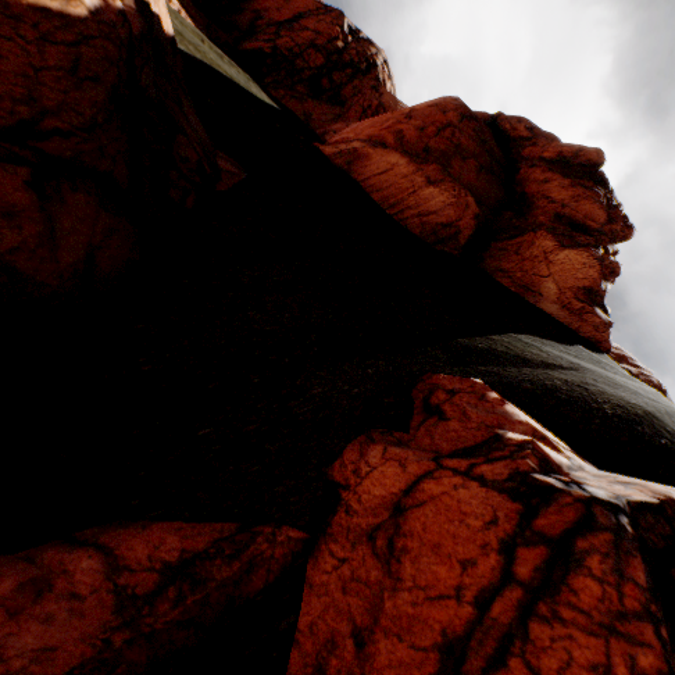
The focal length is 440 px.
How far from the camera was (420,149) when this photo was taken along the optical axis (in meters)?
16.6

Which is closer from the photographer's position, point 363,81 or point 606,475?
point 606,475

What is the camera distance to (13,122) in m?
6.12

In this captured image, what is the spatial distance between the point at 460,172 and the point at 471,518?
15.2 meters

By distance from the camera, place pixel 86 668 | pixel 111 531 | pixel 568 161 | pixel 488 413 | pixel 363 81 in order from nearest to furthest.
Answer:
pixel 86 668 → pixel 111 531 → pixel 488 413 → pixel 568 161 → pixel 363 81

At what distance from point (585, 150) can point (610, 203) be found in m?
2.24

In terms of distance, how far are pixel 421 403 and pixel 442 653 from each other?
310 cm

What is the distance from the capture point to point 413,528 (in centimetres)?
428

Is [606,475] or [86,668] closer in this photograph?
[86,668]

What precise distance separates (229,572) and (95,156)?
21.1 ft

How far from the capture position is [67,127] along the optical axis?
22.0 ft

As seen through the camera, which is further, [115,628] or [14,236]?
[14,236]

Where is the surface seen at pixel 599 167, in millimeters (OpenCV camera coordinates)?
(10291, -6682, 16366)

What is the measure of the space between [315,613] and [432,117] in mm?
17070

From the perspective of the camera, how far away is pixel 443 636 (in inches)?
138

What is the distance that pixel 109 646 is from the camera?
12.5 ft

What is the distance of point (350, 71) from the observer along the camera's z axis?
31.9m

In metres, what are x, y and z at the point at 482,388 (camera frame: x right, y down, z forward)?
(1.98, 0.66, 5.89)

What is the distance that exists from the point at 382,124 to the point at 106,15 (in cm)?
1263

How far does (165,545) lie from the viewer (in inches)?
171

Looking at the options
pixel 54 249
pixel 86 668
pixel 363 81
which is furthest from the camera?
pixel 363 81

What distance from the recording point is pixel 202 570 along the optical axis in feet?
13.9

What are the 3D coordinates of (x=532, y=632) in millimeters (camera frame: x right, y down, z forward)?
(1447, 2149, 3290)
